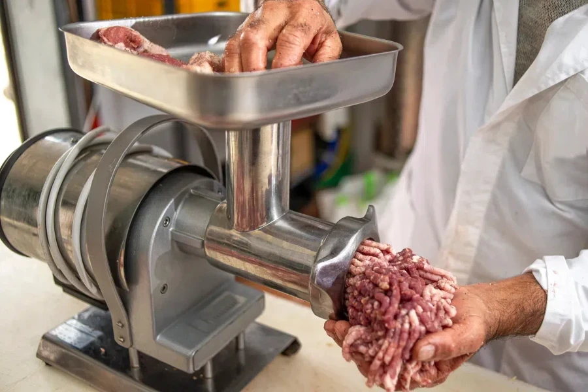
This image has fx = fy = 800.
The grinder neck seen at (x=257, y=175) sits 90.0cm from the camera.
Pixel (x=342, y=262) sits 87.5cm from the camera.
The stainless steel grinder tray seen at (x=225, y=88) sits 72.0cm from the camera.
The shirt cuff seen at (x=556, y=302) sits 94.8cm from the camera.
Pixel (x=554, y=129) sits 106.5cm from the camera.
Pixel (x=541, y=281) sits 95.9cm from the camera.
